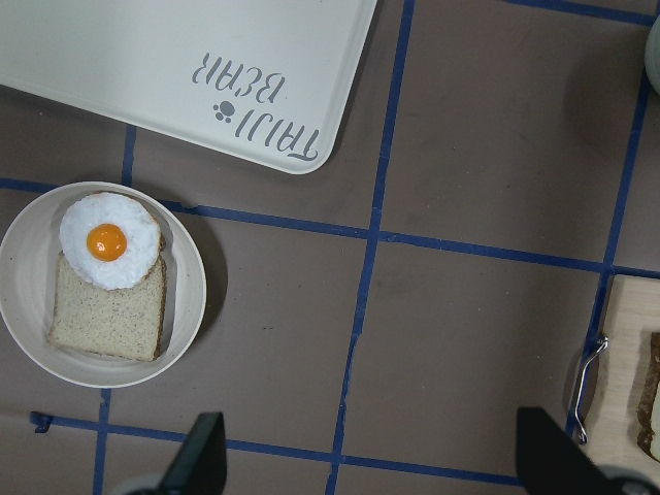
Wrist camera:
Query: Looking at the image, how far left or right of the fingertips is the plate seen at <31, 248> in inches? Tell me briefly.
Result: Around 11.9 inches left.
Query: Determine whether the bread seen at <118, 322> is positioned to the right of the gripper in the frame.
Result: No
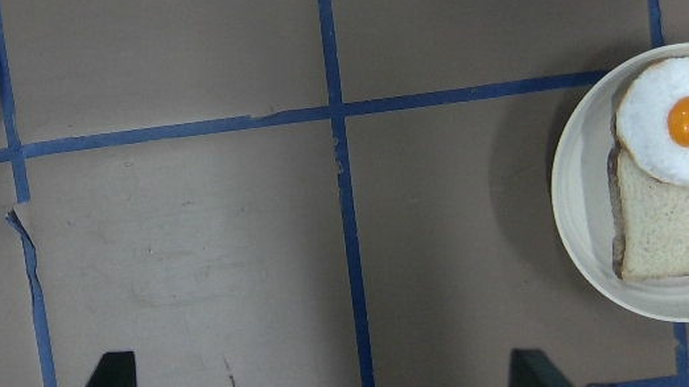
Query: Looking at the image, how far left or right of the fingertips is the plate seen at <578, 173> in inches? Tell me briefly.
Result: Around 8.3 inches right.
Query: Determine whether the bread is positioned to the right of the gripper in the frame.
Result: Yes
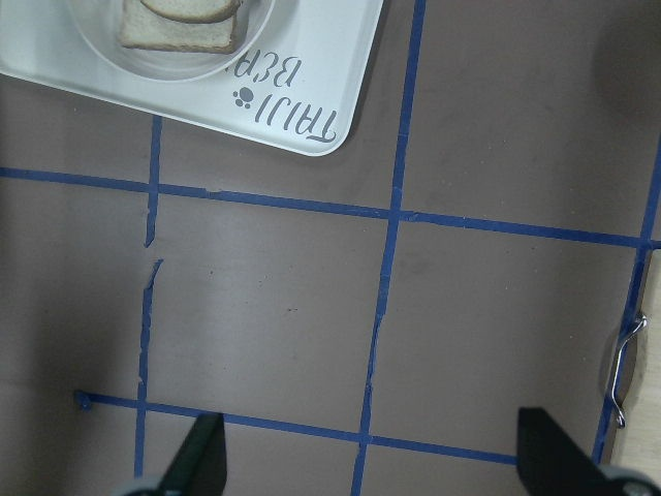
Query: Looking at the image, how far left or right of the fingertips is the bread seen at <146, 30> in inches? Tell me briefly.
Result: Around 7.4 inches left.
